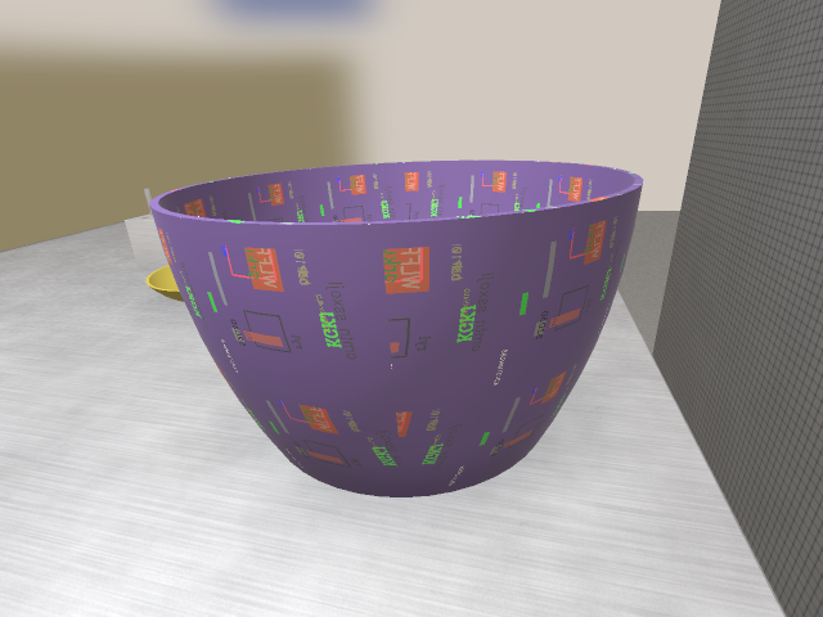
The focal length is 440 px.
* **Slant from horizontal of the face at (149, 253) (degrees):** 90
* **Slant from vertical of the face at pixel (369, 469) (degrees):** 19
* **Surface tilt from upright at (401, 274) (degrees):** 2
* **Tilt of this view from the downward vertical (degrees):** 67
